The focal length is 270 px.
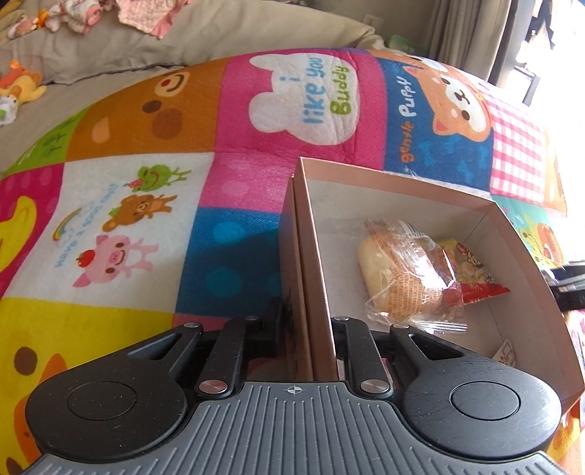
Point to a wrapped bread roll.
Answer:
(398, 270)

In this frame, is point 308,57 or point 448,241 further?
point 308,57

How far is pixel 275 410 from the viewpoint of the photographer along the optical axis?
5.0 cm

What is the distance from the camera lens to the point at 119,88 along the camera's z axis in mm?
581

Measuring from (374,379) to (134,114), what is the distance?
1.080ft

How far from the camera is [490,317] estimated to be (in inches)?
7.39

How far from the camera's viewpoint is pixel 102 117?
0.794 feet

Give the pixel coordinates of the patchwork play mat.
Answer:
[146, 219]

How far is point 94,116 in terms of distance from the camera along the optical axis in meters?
0.243

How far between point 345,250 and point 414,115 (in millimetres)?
235

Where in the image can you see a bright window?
(540, 44)

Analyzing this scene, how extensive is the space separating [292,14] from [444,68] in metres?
0.590

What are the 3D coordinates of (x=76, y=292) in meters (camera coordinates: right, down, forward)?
(-0.155, 0.036, 0.143)

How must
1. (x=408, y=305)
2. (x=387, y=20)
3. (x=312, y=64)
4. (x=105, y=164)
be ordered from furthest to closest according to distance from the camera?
(x=387, y=20) → (x=312, y=64) → (x=105, y=164) → (x=408, y=305)

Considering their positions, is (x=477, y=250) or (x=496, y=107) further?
(x=496, y=107)

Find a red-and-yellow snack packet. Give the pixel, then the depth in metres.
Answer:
[475, 274], 0.199 metres

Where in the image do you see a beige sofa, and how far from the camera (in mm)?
(219, 33), 661 mm

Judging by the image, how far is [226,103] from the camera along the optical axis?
267 millimetres

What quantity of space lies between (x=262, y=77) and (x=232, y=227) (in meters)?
0.190

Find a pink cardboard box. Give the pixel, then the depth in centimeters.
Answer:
[519, 255], 17.5 centimeters

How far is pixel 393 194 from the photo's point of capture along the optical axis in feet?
0.624

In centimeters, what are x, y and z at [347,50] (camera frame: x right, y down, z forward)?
(7.4, -28.4, 32.8)

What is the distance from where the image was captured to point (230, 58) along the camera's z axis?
0.289 metres
